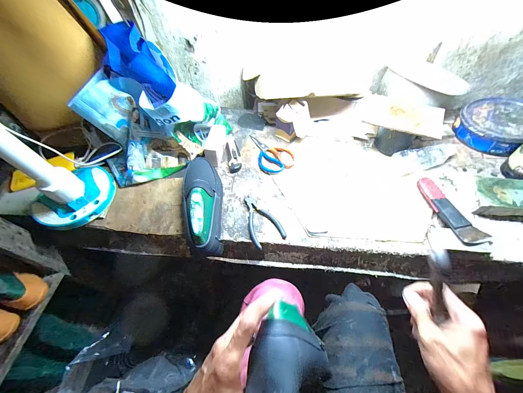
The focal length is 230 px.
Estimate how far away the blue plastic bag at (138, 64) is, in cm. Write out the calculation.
Edge pixels: (101, 28), (171, 97)
True size across the view ~ 23.5 cm
Apparent size = sqrt((171 - 101)**2 + (97 - 28)**2) = 98 px
Distance from the camera = focal length * true size / apparent size = 230 * 23.5 / 98 = 55.2 cm
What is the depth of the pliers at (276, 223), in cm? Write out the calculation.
Edge pixels: (244, 197), (284, 239)
True size across the view ~ 14.1 cm
Apparent size = sqrt((284 - 244)**2 + (239 - 197)**2) = 58 px
Distance from the camera = focal length * true size / apparent size = 230 * 14.1 / 58 = 55.9 cm
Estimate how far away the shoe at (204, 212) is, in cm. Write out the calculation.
Edge pixels: (201, 157), (201, 256)
True size across the view ~ 23.4 cm
Apparent size = 256 - 157 = 99 px
Distance from the camera = focal length * true size / apparent size = 230 * 23.4 / 99 = 54.4 cm
